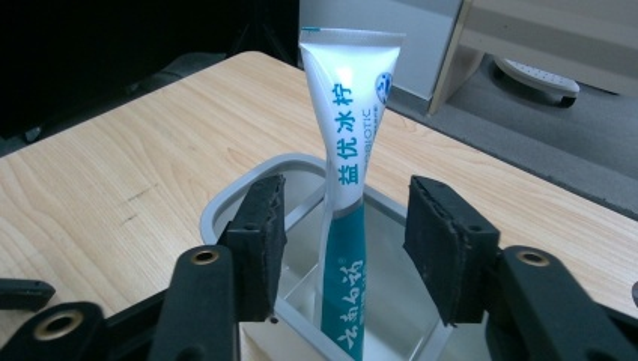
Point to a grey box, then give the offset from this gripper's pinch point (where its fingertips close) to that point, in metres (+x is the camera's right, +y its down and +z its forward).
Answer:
(226,199), offset (-0.054, 0.003, 0.048)

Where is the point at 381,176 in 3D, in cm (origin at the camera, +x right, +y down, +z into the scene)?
(6.4, -0.4, 33.5)

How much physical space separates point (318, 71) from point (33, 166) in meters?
0.361

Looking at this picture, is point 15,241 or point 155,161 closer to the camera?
point 15,241

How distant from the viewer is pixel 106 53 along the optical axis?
48.18 inches

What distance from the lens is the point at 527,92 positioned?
1.601 meters

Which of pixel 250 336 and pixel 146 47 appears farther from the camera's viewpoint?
pixel 146 47

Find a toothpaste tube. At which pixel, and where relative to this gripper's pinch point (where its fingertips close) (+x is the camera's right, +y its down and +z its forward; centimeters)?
(348, 188), offset (0.1, -0.4, 0.1)

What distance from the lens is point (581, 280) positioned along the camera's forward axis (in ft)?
0.862

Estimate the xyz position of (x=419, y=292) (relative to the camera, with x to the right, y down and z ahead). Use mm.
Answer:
(56, 62, 180)

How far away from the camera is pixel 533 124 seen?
1420 mm

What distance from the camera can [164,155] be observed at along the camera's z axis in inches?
13.44

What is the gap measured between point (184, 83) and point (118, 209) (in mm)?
218

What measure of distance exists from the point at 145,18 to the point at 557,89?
1775 mm

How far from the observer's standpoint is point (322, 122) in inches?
4.27

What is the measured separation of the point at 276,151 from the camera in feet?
1.161

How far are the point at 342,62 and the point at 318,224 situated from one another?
0.094 meters

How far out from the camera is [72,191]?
30.3cm

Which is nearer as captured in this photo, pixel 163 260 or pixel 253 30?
pixel 163 260
